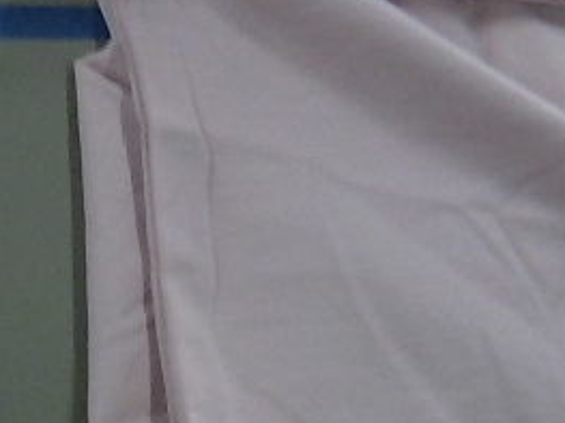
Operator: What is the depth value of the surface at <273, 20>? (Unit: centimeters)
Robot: Approximately 26.5 cm.
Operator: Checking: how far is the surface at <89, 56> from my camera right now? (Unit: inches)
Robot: Approximately 9.8 in.
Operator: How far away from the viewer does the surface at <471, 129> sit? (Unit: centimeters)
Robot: Approximately 27.1 cm.
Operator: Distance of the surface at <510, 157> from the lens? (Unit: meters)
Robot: Approximately 0.270 m.
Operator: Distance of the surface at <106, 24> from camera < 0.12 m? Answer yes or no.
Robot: No.
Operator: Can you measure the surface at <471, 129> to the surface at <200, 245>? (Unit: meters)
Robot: Approximately 0.080 m.
